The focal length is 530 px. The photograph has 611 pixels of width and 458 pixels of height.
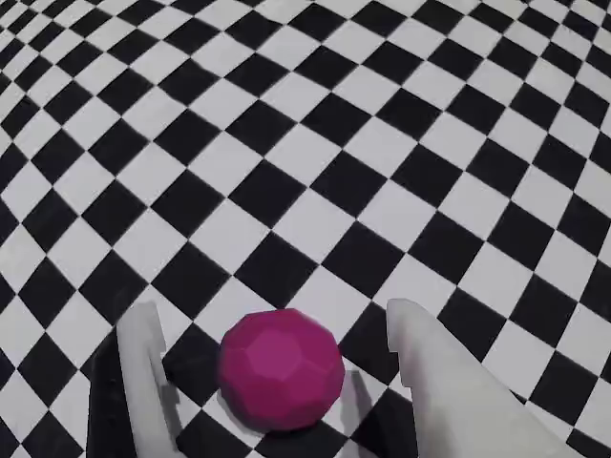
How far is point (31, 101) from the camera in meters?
0.192

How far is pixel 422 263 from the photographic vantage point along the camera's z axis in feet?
0.553

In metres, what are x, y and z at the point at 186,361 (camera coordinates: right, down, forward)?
(-0.048, 0.042, 0.150)

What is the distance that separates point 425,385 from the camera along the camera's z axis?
0.089m

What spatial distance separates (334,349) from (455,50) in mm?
145

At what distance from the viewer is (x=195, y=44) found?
0.207 metres

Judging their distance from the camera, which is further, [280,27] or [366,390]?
[280,27]

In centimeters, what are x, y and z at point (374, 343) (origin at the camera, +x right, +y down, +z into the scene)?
(0.9, 3.6, 15.6)

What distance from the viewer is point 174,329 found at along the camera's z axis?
15.4 centimetres

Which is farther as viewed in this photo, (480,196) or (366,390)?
(480,196)

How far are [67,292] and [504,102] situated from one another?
183 millimetres

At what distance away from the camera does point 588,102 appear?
20.7 centimetres

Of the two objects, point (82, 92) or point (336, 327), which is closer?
point (336, 327)

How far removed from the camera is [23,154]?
17.9cm

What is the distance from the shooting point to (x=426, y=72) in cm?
20.6

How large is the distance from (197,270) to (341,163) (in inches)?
2.45

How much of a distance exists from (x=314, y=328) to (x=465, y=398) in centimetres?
5.8

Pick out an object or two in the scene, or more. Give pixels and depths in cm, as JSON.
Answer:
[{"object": "pink ball", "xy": [282, 370], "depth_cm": 12.0}]
